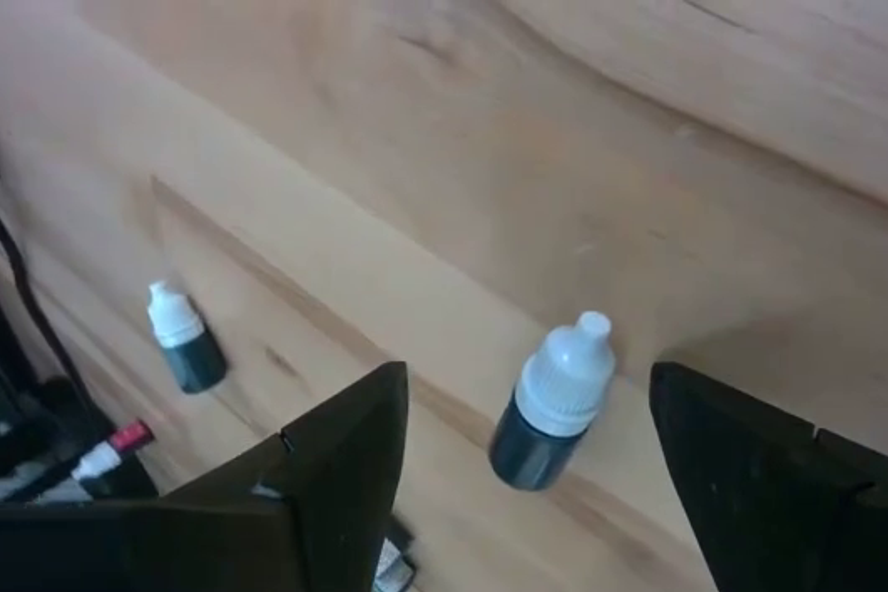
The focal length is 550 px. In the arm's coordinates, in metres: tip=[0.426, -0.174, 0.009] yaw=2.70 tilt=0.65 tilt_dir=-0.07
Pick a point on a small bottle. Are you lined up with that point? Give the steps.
Small bottle: pixel (567, 373)
Where the gripper would land if lowered straight down: (544, 391)
Error right in the picture ≈ 0.004 m
Error up in the picture ≈ 0.005 m
Picture right, in the arm's axes = (cos(yaw), sin(yaw)) = (cos(2.70), sin(2.70)) = (-0.904, 0.427)
Picture up, in the arm's axes = (-sin(yaw), cos(yaw)) = (-0.427, -0.904)
Move = error right × picture right + error up × picture up = 0.004 × (-0.904, 0.427) + 0.005 × (-0.427, -0.904) = (-0.006, -0.003) m
Target = tip + move = (0.426, -0.174) + (-0.006, -0.003) = (0.420, -0.177) m
Distance to move = √((-0.006)² + (-0.003)²) = 0.007 m
Lined up (within 0.02 m)? 0.007 < 0.02, so yes
